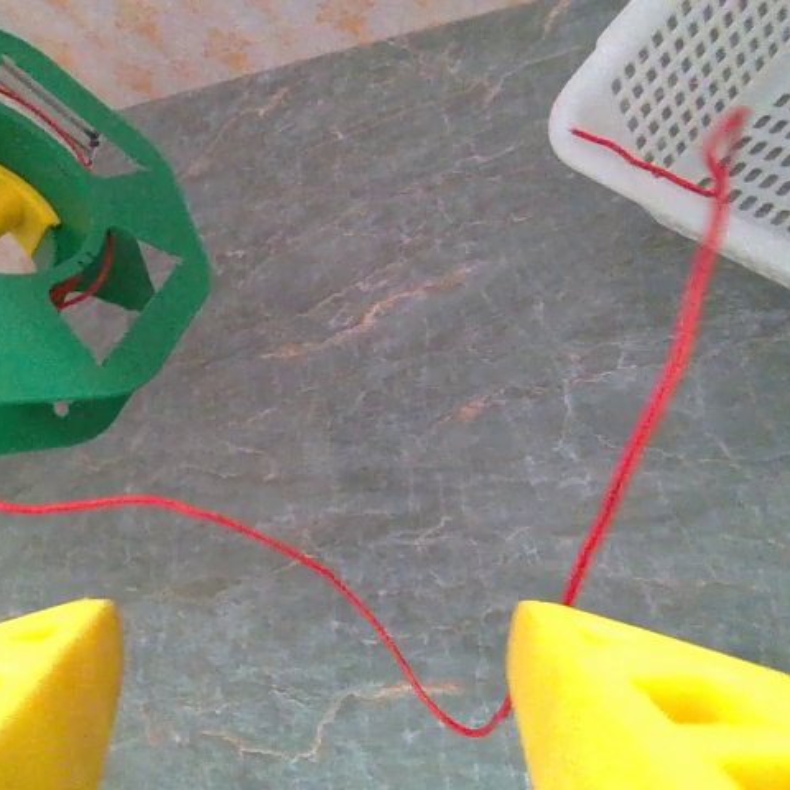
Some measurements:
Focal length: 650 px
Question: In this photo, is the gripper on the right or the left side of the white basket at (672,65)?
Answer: left

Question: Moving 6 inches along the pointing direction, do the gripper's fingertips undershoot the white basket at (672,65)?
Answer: Yes

